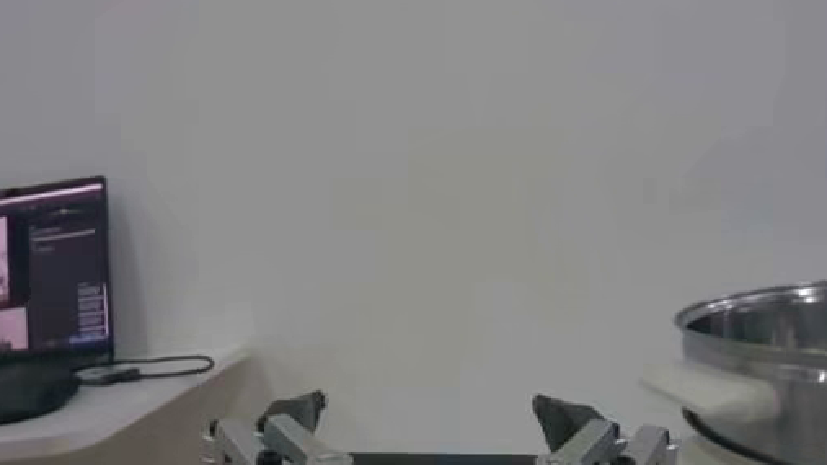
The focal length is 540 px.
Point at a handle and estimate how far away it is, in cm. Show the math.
Pixel: (721, 395)
Endpoints: (641, 377), (779, 410)
Size in pixels = sqrt((779 - 641)^2 + (410 - 377)^2) = 142 px
Real size: about 8.6 cm
Distance = focal length * real size / size in pixels = 540 * 8.6 / 142 = 32.7 cm
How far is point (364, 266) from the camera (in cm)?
71.2
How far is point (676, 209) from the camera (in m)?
0.664
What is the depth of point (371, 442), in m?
0.729
